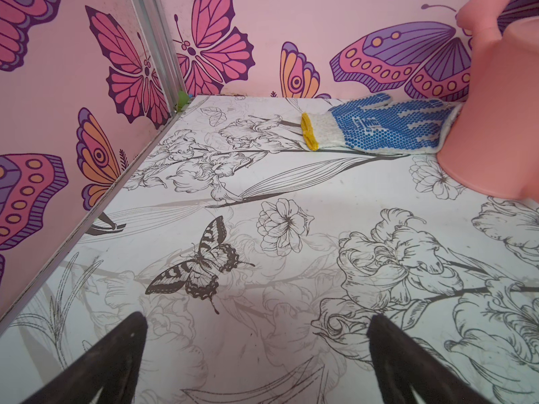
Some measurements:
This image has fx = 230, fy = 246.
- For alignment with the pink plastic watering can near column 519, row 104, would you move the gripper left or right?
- Looks like right.
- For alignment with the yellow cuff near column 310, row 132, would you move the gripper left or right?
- Looks like right.
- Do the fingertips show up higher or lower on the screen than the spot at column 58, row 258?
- In the picture, the fingertips appear lower than the spot at column 58, row 258.
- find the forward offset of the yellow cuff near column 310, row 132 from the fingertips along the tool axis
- About 24.2 centimetres along the axis.
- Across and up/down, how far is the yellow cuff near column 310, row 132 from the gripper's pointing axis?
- In the gripper's own frame, pointing the fingers straight at the yellow cuff near column 310, row 132 calls for a shift of 6.8 centimetres to the right and 2.5 centimetres up.
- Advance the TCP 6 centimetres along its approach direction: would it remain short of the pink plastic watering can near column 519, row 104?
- yes
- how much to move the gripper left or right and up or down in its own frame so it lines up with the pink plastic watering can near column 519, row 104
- Move the gripper 20.6 centimetres to the right and 6.9 centimetres up.
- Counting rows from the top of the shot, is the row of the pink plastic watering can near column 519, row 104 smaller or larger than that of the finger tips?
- The row number is smaller for the pink plastic watering can near column 519, row 104.
